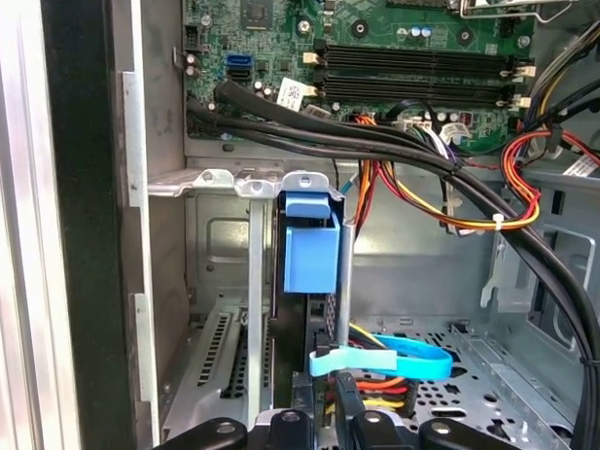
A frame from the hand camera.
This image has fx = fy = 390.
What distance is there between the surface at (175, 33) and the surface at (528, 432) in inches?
12.4 inches.
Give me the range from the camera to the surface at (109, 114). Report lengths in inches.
4.8 inches.
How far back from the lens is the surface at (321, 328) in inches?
6.5 inches.
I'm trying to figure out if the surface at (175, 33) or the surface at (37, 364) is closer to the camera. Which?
The surface at (37, 364).
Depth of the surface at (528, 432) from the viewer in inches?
8.2 inches.
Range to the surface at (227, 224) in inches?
12.0 inches.
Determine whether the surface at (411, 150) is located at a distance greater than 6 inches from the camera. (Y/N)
Y.
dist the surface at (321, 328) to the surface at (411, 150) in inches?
4.7 inches.
